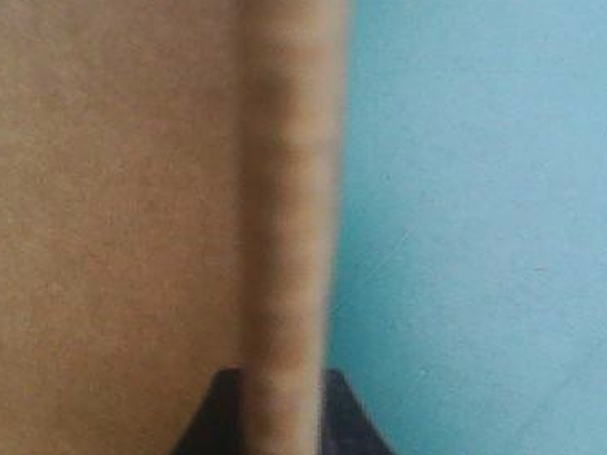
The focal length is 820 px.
1. Find the depth of pixel x=492, y=278. Report lengths in m. Reply in plain English.
From the viewpoint of this photo, pixel x=492, y=278 is 0.33 metres away.
2. Pixel x=470, y=134 from pixel x=492, y=278, distance? Report lengths in m. Reply in plain English.
A straight line from pixel x=470, y=134 to pixel x=492, y=278 would be 0.06 metres long.
3. Guess how far pixel x=371, y=287 is from the lens. Report lengths in m. Reply in plain English.
Relative to the camera, pixel x=371, y=287 sits at a depth of 0.34 metres.
4. Range to pixel x=493, y=162? Report lengths in m. Reply in plain English.
The camera sees pixel x=493, y=162 at a depth of 0.34 metres.
5. What distance separates pixel x=425, y=414 from the camera? Report lengths in m. Reply in plain English.
The z-distance from the camera to pixel x=425, y=414 is 0.32 metres.
6. What's the camera depth reading for pixel x=515, y=27? Report lengths in m. Reply in plain English.
The distance between the lens and pixel x=515, y=27 is 0.35 metres.
7. Estimate depth: pixel x=470, y=134. Report lengths in m. Reply in plain English.
Pixel x=470, y=134 has a depth from the camera of 0.34 metres.
8. Has pixel x=558, y=442 got more than 0.2 metres of space between it and the camera? Write 1 for yes and 0 for no.
1
